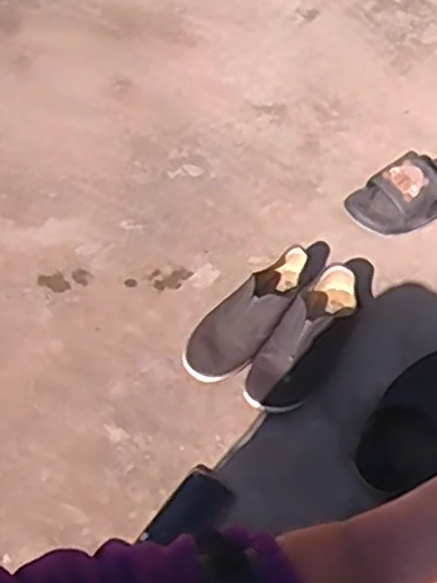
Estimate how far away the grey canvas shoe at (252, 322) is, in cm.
117.3
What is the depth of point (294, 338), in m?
1.110
